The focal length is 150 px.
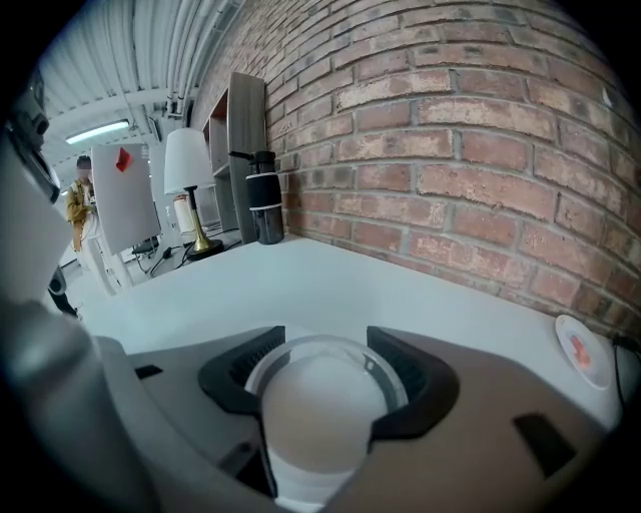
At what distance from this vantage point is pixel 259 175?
337 millimetres

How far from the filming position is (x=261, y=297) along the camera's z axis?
0.710 ft

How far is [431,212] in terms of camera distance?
22.1 centimetres

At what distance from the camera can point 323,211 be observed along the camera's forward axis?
0.39m

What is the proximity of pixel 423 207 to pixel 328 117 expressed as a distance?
0.949ft

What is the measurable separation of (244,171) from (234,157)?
55 mm

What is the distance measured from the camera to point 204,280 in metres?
0.25

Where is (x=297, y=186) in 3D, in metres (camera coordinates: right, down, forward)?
(-0.076, -0.201, 0.420)

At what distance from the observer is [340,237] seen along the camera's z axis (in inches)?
14.84

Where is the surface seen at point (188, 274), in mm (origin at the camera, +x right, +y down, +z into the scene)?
(-306, 43, 275)

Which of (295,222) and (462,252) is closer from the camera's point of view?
(462,252)

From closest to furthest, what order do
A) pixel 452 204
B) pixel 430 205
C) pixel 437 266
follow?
pixel 452 204, pixel 430 205, pixel 437 266

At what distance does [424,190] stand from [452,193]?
4.6 cm

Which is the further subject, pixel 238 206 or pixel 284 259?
pixel 238 206

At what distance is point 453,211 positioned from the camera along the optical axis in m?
0.20

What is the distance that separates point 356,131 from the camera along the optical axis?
0.832ft

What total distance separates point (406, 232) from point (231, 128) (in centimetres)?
56.4

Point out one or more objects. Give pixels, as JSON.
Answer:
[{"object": "cup", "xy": [324, 410]}]
